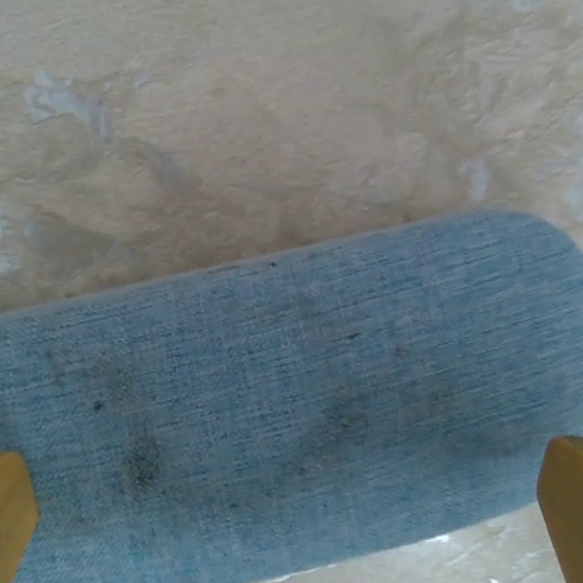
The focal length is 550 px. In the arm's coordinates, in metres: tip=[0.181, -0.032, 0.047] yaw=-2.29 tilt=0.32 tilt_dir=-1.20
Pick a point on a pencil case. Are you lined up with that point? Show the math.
Pencil case: at (252, 397)
Where the gripper would land: (280, 459)
Error right in the picture: about -0.005 m
Error up in the picture: about 0.012 m
Picture right, in the arm's axes = (cos(yaw), sin(yaw)) = (cos(-2.29), sin(-2.29)) = (-0.659, -0.752)
Picture up, in the arm's axes = (-sin(yaw), cos(yaw)) = (0.752, -0.659)
Move = error right * picture right + error up * picture up = -0.005 * (-0.659, -0.752) + 0.012 * (0.752, -0.659) = (0.012, -0.004) m
Target = tip + move = (0.181, -0.032) + (0.012, -0.004) = (0.193, -0.036) m
Length of the move = sqrt(0.012^2 + (-0.004)^2) = 0.013 m
Lined up (within 0.02 m)? 0.013 < 0.02, so yes
